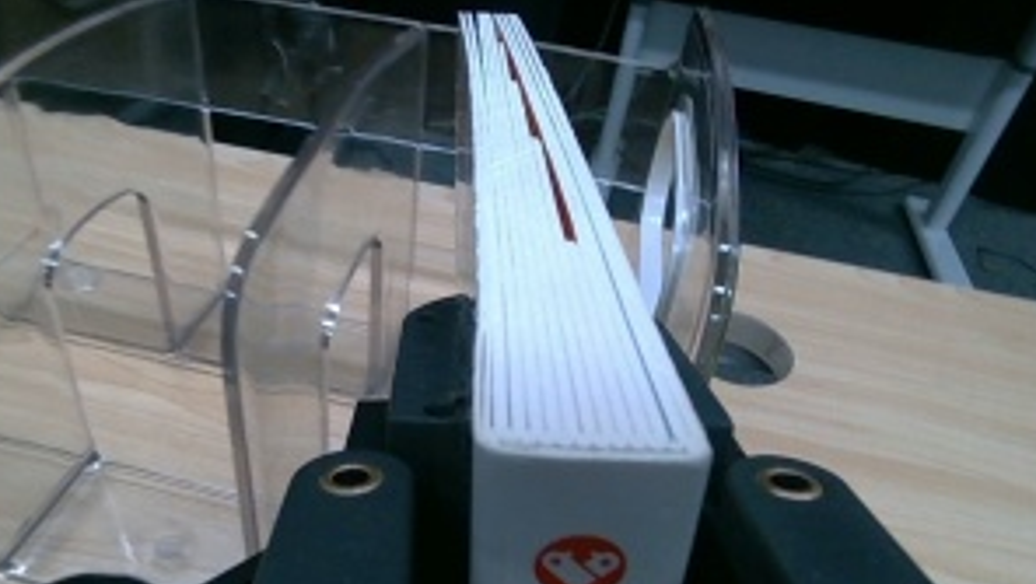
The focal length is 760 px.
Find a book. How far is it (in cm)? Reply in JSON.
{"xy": [593, 452], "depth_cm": 6.4}
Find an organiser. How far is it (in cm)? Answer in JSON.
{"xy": [82, 274], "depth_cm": 31.8}
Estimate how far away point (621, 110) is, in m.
0.221
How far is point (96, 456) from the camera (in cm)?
24.4
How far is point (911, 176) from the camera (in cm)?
177.2
